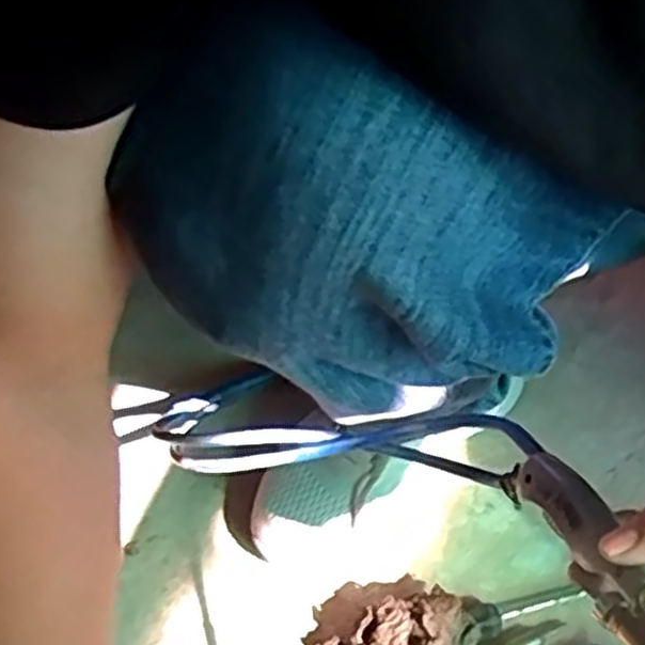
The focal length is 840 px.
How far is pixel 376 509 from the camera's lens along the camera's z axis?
66.2 centimetres

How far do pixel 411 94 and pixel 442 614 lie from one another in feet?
1.411

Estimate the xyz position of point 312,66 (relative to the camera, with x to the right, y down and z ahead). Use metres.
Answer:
(-0.001, -0.066, 0.242)

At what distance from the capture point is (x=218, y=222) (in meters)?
0.257

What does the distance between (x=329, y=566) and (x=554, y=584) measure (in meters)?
0.180

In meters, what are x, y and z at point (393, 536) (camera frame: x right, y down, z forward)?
(0.057, 0.172, 0.656)

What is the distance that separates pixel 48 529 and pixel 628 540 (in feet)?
0.812

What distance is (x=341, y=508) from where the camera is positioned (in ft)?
2.029

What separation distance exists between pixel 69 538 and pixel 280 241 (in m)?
0.199

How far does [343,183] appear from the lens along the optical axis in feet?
0.792

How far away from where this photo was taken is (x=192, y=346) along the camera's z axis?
75.5cm

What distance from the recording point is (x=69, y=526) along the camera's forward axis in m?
0.377

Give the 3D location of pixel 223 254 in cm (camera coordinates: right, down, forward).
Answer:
(-2.8, -1.9, 26.3)

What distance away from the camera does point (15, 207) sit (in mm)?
280

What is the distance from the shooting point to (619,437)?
2.283 feet

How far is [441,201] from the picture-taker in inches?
9.98

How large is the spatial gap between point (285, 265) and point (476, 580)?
1.491ft
